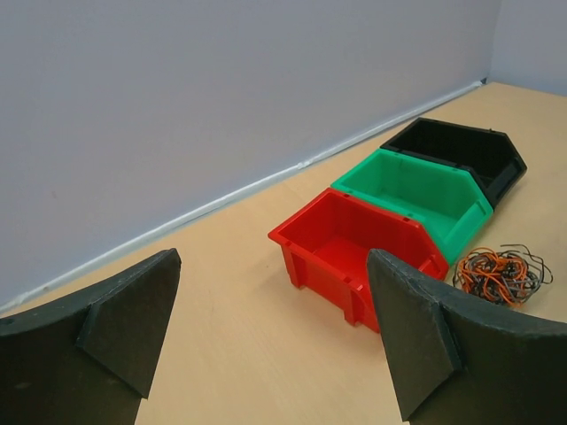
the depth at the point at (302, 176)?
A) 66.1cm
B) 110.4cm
A
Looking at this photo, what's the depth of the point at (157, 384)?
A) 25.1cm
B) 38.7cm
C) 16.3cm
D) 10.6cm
B
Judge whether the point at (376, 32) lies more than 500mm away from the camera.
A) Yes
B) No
A
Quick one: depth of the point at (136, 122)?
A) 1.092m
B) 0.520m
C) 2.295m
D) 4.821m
B
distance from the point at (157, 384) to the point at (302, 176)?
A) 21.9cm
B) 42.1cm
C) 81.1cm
B
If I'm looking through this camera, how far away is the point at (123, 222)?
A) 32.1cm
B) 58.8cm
B
